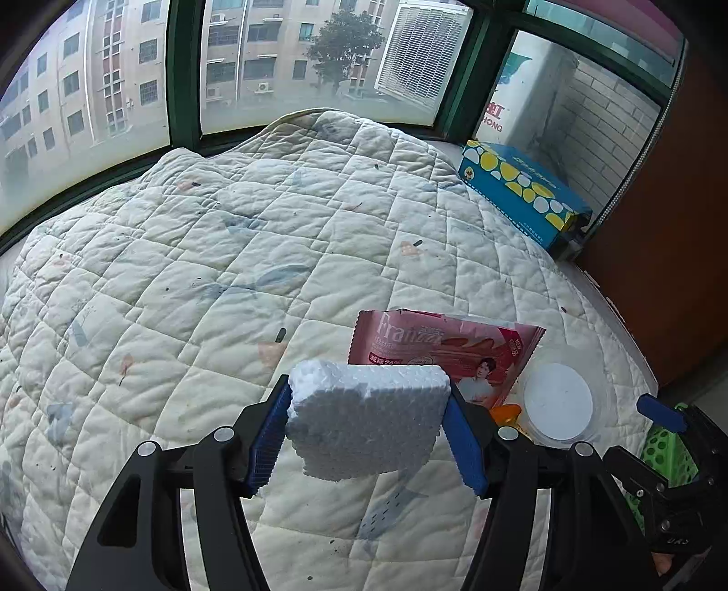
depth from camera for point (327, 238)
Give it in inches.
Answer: 11.1 in
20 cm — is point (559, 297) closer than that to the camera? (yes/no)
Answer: no
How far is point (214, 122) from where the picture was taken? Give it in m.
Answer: 0.363 m
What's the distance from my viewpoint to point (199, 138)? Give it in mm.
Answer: 359 mm
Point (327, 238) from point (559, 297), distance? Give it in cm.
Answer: 30.4 cm
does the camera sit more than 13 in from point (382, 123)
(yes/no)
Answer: yes
